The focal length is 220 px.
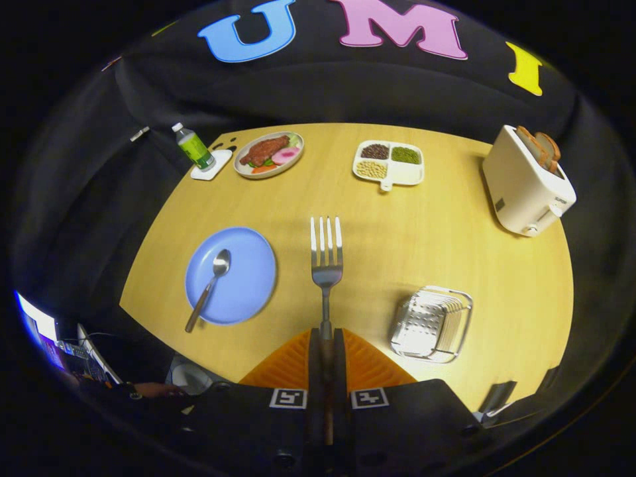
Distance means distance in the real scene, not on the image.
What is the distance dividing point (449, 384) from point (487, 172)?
49.1 cm

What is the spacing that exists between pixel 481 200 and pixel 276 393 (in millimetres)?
500

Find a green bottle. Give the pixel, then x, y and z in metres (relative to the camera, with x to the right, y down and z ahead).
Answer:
(194,146), at (-0.369, -0.317, 0.514)

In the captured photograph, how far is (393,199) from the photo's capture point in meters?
0.406

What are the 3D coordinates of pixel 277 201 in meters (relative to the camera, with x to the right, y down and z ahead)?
(-0.090, -0.095, 0.466)

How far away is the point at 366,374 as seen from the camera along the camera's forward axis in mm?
80

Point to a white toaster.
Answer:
(527, 181)

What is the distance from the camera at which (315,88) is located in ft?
1.659

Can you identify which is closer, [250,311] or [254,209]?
[250,311]

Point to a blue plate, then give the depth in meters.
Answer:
(242,281), 0.370 meters

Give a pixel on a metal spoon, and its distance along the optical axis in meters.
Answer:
(209, 285), 0.366 meters

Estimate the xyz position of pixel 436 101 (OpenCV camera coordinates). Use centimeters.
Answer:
(33.1, -46.3, 43.0)

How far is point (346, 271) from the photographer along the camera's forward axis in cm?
34.8

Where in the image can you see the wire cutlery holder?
(432, 323)

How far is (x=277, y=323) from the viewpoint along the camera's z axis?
12.73 inches

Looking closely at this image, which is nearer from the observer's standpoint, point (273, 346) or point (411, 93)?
point (273, 346)

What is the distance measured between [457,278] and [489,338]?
0.136 m

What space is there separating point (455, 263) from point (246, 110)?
0.843m

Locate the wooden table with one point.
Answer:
(404, 232)

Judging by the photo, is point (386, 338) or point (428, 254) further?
point (428, 254)

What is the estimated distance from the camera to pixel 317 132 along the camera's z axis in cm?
60.3

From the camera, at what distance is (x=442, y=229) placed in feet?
1.149

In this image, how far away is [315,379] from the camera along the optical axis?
0.252ft
